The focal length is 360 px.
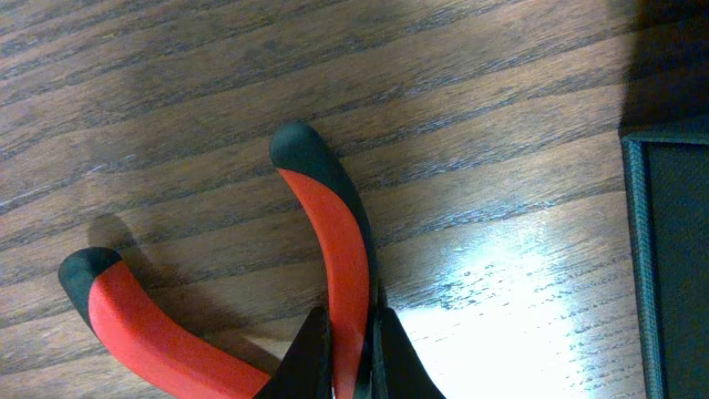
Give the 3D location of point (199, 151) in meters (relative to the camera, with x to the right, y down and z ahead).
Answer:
(-0.040, -0.012, 0.091)

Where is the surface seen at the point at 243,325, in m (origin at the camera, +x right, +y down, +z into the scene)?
(-0.032, 0.035, 0.100)

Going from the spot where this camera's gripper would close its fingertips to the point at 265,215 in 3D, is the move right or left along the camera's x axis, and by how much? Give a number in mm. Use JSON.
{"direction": "left", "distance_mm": 23}

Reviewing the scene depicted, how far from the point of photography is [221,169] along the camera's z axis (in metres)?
0.09

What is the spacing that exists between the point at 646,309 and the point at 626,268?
0.040ft

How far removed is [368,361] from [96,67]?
0.325 feet

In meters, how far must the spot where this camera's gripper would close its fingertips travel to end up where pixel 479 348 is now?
0.04

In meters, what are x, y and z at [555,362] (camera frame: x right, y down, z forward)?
(0.056, 0.046, 0.100)

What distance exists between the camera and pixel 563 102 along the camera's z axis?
0.09 metres

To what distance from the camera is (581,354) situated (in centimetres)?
10.0

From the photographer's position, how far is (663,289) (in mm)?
89

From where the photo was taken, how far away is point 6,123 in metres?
0.09

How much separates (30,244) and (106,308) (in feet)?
0.11

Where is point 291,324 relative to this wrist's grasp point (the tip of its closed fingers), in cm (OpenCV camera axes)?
(-1.7, 0.1, 0.4)

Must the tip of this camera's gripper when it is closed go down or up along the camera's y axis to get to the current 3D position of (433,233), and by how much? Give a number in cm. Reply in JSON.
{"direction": "up", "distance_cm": 2.5}

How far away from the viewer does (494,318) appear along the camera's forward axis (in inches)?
3.86

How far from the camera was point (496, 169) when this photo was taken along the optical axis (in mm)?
90

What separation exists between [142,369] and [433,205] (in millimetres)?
84

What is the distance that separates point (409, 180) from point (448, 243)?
0.02m

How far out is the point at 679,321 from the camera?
3.40 inches

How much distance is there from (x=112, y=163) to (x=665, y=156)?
0.13 metres

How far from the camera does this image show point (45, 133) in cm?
9.2
